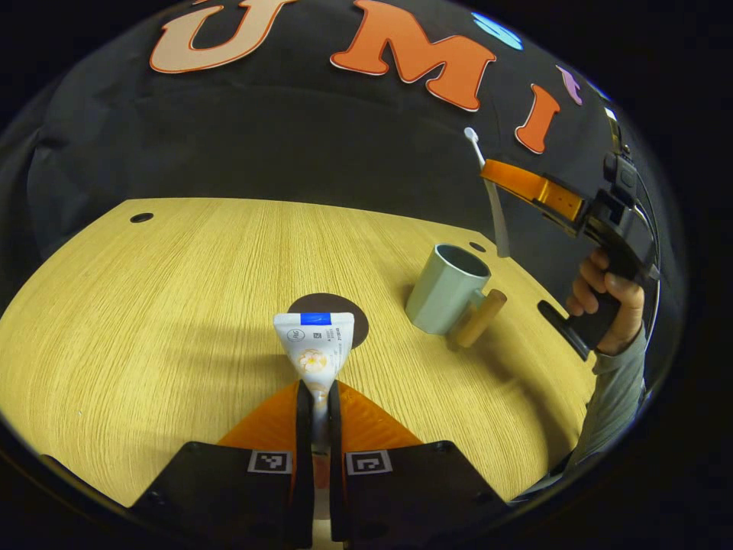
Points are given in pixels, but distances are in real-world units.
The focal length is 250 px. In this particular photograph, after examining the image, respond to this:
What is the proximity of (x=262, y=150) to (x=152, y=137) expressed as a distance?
1.063 ft

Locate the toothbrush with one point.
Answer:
(492, 195)

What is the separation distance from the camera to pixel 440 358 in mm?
261

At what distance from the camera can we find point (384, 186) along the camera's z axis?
2.215 feet

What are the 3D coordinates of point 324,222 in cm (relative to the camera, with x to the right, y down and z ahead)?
(-8.9, -13.1, 51.5)

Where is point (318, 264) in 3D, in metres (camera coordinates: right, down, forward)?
(-0.072, -0.018, 0.358)

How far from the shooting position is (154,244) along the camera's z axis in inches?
10.93

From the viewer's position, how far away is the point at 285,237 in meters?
0.404

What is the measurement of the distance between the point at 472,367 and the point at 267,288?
278mm

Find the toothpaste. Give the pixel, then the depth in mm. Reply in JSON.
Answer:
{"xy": [315, 342], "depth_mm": 122}

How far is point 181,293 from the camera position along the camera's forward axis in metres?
0.216

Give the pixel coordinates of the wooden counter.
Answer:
(134, 344)

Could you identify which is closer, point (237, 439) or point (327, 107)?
point (237, 439)

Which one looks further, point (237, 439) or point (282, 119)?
point (282, 119)

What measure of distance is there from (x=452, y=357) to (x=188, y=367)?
0.927ft

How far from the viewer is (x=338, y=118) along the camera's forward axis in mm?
492

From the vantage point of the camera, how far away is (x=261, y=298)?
0.259m

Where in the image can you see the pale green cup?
[446, 289]

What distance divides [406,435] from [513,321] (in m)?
0.380

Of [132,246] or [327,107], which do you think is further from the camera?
[327,107]

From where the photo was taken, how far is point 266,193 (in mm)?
586

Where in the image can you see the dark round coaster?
[361, 320]
